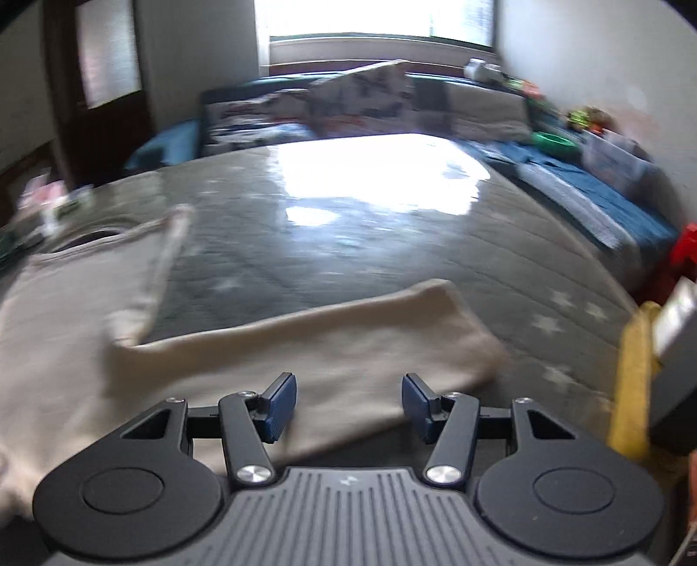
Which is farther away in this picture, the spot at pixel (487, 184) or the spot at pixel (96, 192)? That's the spot at pixel (96, 192).
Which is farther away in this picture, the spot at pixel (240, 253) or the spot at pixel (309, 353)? That's the spot at pixel (240, 253).
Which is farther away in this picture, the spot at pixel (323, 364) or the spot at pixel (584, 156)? That's the spot at pixel (584, 156).
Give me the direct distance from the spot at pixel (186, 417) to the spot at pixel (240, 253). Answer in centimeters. Estimated: 21.5 centimeters.
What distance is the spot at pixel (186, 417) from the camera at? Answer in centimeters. Its depth is about 7.5 centimeters.
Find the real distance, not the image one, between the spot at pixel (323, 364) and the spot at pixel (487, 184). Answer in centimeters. I get 34.9 centimeters.
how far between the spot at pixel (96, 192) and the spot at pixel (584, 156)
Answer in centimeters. Straight line: 223.7 centimeters.
